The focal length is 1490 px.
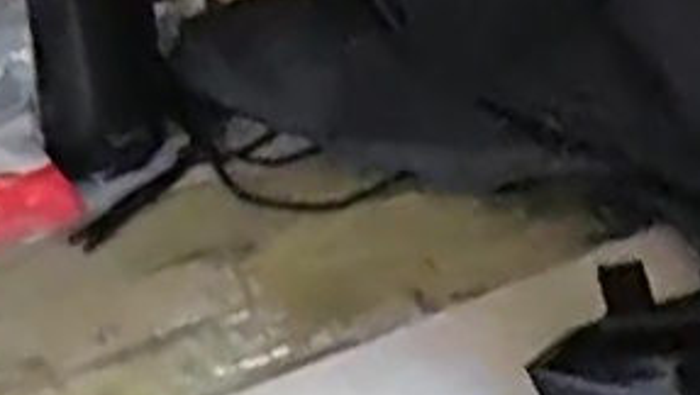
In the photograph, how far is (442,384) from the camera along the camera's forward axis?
592mm

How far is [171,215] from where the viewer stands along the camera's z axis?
0.723m

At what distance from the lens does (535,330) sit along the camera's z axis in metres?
0.608

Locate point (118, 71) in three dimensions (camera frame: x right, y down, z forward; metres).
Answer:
(-0.119, -0.065, 0.756)

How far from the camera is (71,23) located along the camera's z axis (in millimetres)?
745

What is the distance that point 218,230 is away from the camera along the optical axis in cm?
70.6

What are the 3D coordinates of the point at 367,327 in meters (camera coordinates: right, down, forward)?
(0.007, 0.055, 0.637)

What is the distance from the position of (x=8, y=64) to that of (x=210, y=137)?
11.2 cm

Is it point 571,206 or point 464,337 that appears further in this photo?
point 571,206

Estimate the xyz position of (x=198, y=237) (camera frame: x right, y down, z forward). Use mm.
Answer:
(-72, 19, 703)

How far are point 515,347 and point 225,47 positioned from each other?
28.1 centimetres

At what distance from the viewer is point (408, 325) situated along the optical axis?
24.85 inches

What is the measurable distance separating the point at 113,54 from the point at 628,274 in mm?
290

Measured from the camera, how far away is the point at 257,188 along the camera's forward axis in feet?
2.432

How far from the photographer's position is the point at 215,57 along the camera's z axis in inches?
31.57

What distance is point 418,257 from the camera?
68.6 centimetres

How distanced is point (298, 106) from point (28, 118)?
146 mm

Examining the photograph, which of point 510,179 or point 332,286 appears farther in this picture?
point 510,179

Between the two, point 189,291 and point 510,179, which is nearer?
point 189,291

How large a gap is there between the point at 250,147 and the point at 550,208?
0.159 meters

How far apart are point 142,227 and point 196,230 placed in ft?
0.088
